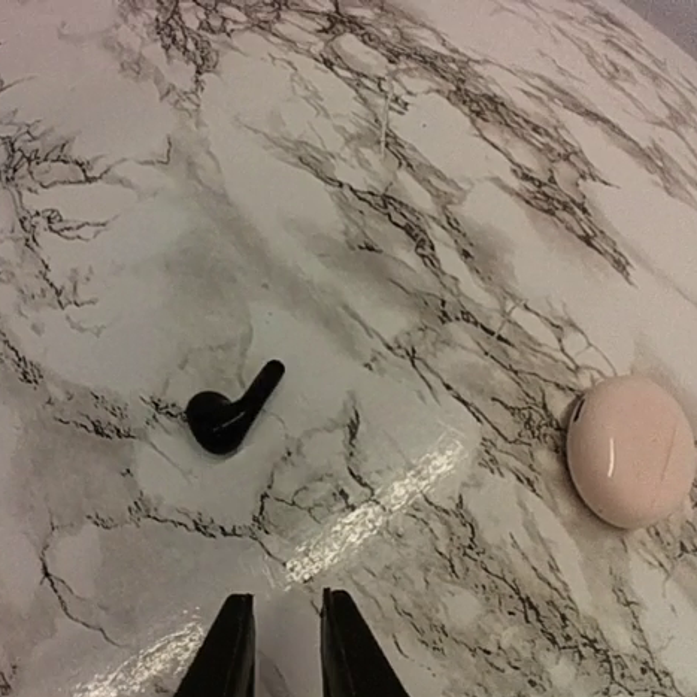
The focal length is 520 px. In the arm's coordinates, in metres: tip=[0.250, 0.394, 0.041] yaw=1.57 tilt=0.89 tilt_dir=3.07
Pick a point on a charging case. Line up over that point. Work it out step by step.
Charging case: at (629, 452)
Where the gripper would land: (279, 606)
Error right in the picture ≈ 0.104 m
Error up in the picture ≈ 0.033 m
Picture right, in the arm's axes = (cos(yaw), sin(yaw)) = (cos(1.57), sin(1.57)) = (0.001, 1.000)
Picture up, in the arm's axes = (-sin(yaw), cos(yaw)) = (-1.000, 0.001)
Move = error right × picture right + error up × picture up = 0.104 × (0.001, 1.000) + 0.033 × (-1.000, 0.001) = (-0.033, 0.104) m
Goal = tip + move = (0.250, 0.394) + (-0.033, 0.104) = (0.217, 0.498) m
Length of the move = √((-0.033)² + 0.104²) = 0.109 m
Lined up already (within 0.02 m)? 0.109 ≥ 0.02, so no
